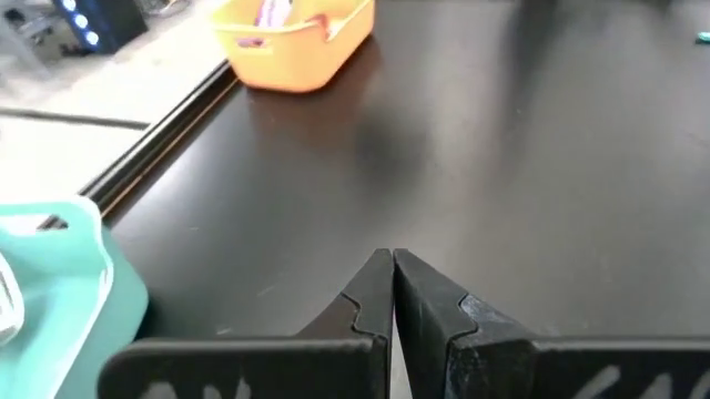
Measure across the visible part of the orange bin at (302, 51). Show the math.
Actual span ~ 15.5 cm
Edges: (222, 45), (357, 45)
Apparent span = 357 - 222 = 135 px
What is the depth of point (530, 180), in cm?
28.0
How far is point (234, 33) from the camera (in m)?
0.367
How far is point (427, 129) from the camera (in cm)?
33.9
